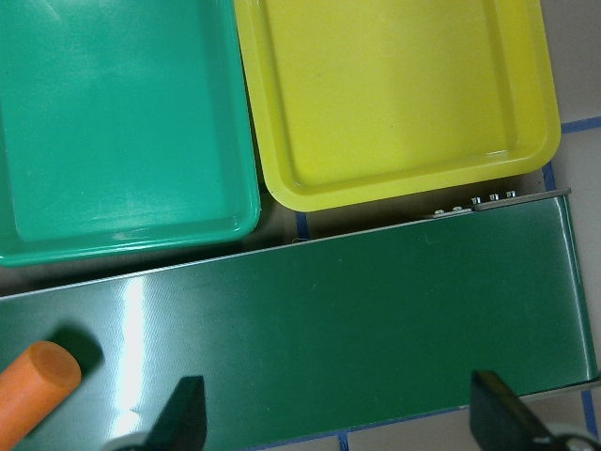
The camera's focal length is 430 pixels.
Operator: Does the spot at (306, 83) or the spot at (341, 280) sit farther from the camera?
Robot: the spot at (306, 83)
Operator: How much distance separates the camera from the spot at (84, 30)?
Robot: 401 millimeters
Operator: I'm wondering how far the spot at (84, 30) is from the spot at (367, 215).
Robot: 314 millimeters
